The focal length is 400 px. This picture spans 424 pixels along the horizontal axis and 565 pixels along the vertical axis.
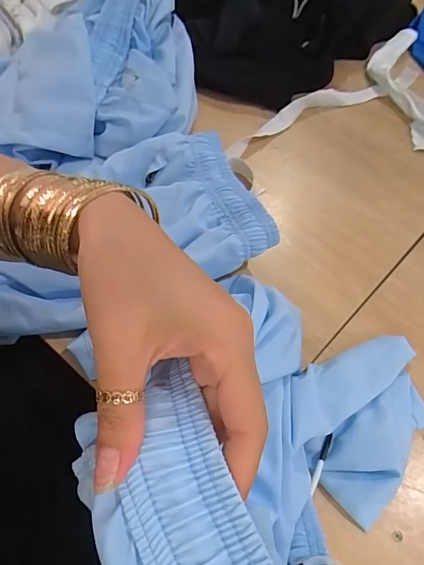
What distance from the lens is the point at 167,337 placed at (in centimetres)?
15.5

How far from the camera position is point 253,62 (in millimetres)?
590

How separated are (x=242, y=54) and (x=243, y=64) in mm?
11

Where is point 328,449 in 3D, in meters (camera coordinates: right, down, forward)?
(0.100, 0.144, 0.318)

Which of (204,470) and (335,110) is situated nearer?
(204,470)

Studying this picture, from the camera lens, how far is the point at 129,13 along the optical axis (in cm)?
54.9

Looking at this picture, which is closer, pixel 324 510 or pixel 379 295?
pixel 324 510

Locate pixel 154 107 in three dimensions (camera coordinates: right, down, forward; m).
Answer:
(-0.064, -0.195, 0.501)

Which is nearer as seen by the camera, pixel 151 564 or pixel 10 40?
pixel 151 564

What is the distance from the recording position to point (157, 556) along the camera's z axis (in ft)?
0.440

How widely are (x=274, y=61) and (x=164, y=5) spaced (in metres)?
0.152

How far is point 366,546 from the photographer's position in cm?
29.1

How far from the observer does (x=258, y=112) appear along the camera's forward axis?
0.567 meters

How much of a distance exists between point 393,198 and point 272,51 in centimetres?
26.1

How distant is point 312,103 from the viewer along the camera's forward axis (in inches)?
22.42

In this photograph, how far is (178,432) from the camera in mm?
156

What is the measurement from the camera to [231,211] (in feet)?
1.354

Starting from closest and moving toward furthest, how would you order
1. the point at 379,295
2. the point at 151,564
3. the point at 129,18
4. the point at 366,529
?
the point at 151,564 < the point at 366,529 < the point at 379,295 < the point at 129,18

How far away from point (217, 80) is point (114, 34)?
13.7cm

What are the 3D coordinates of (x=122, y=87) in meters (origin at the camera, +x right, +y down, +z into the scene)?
(-0.102, -0.219, 0.509)

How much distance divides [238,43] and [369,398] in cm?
49.4

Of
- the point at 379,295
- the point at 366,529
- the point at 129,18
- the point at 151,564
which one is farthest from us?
the point at 129,18

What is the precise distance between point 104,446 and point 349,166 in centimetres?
47.0
